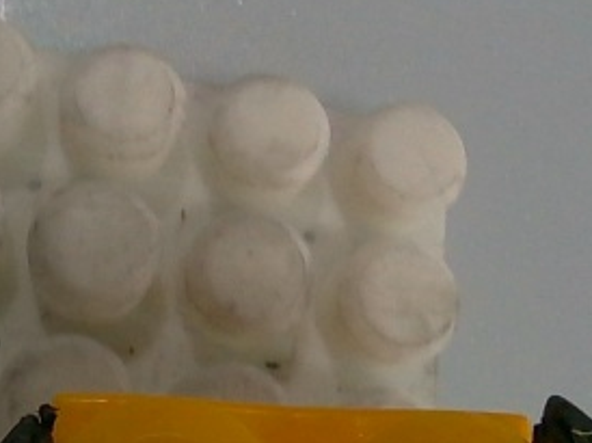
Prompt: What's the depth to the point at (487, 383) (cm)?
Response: Looks like 20.4 centimeters.

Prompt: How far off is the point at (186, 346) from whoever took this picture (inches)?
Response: Depth: 6.5 inches.

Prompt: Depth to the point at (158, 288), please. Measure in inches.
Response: I'd say 6.6 inches.

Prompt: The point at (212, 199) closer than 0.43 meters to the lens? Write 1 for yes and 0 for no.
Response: 1

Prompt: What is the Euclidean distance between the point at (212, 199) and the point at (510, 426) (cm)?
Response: Around 9.3 centimeters.

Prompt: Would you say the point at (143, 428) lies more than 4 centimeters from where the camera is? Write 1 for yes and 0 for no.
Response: 1

